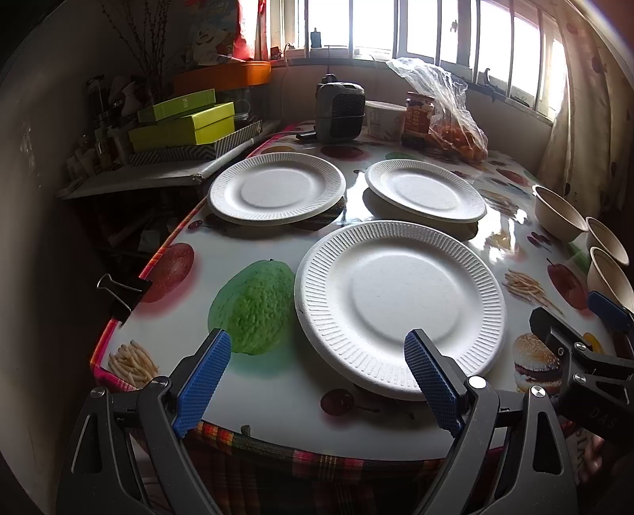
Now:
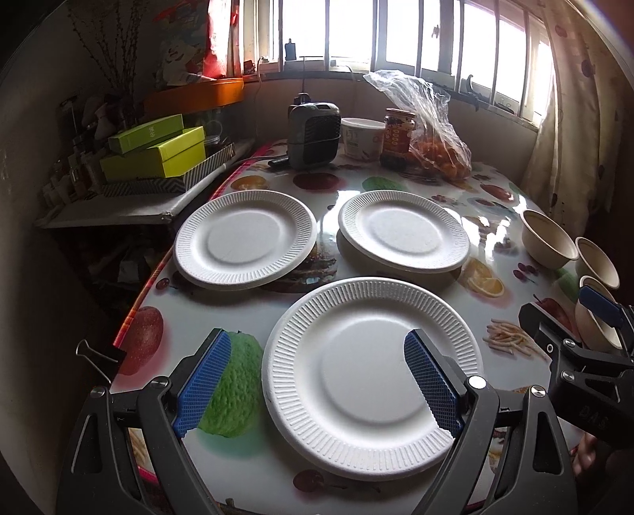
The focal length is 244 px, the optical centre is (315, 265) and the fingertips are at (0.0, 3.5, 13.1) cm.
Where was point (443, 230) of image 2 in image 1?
[461, 195]
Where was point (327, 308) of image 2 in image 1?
[357, 241]
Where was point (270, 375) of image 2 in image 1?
[303, 289]
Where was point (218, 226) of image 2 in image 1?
[250, 180]
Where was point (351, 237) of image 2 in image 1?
[377, 189]
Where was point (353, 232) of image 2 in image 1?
[379, 187]
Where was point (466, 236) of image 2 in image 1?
[482, 200]
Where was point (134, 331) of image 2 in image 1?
[163, 264]
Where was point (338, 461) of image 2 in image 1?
[371, 374]
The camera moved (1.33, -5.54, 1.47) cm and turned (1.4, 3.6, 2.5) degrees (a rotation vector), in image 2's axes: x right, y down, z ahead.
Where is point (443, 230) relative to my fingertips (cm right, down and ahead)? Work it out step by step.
Match in image 1: (461, 195)
Lens distortion: too large to triangulate
Depth by eye ≈ 29.9 cm
Right of the camera ≈ 17.5 cm
Down from the camera ≈ -4.8 cm
From the fingertips = (right, down, depth) − fingertips = (17.5, -4.8, 29.9) − (0.0, 3.5, 13.1) = (17.5, -8.3, 16.8) cm
Between the fingers? no
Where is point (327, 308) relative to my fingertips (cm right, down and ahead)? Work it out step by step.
Match in image 1: (357, 241)
Lens distortion: small
With the camera's turn undone = (357, 241) rotated by (-1.4, -3.6, -2.5) degrees = (340, 246)
Disparity in y = 246 − 308 = -62 px
Pixels from centre = 246 − 265 = -19 px
Depth = (focal length × move down − pixels from centre × move ahead) / disparity = (244 × (-5.54) − (-19) × 1.47) / (-62) = (-1351.76 − (-27.93)) / (-62) = -1323.83 / (-62) = 21.4 cm
Right of the camera = (x − centre x) × depth / focal length = (327 − 315) × 21.4 / 244 = 1.1 cm
Down from the camera = (y − centre y) × depth / focal length = (308 − 265) × 21.4 / 244 = 3.8 cm
From the fingertips = (right, down, depth) − fingertips = (1.1, 3.8, 21.4) − (0.0, 3.5, 13.1) = (1.1, 0.3, 8.3) cm
Between the fingers? no
